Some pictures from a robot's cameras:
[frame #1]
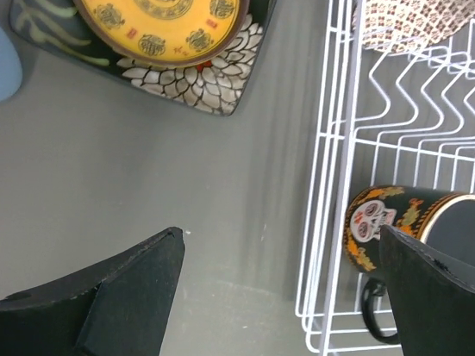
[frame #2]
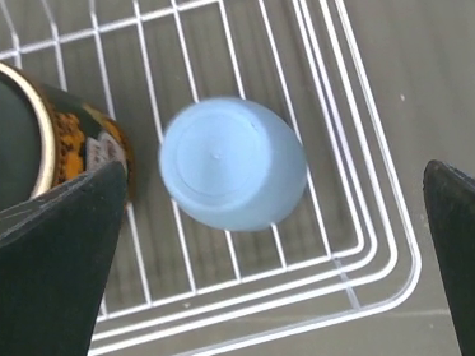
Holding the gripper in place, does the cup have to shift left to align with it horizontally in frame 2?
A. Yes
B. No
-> B
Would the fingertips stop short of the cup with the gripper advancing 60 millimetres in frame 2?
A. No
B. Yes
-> A
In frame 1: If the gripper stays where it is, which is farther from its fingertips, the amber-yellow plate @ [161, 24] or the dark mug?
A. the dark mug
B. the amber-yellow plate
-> B
